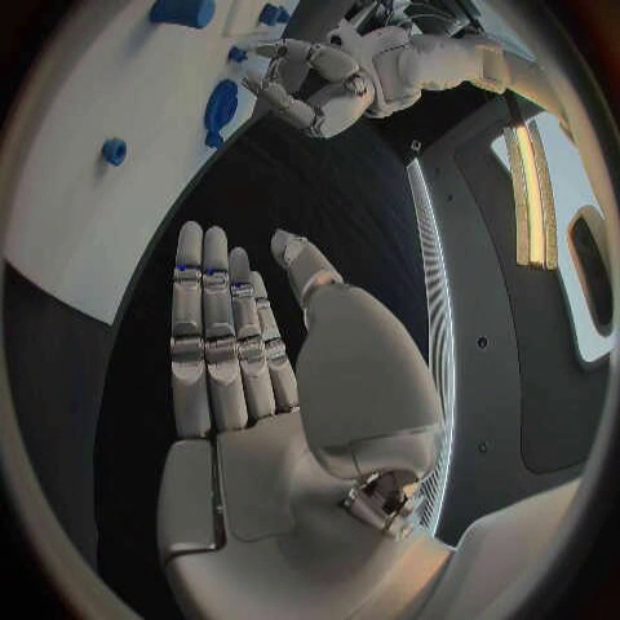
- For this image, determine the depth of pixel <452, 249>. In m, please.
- About 1.460 metres
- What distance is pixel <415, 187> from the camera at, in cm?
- About 208.7 centimetres
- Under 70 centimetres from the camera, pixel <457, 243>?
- No
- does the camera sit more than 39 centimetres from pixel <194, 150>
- No
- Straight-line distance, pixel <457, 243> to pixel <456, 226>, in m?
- About 0.188 metres
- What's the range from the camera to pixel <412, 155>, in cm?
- About 217.6 centimetres
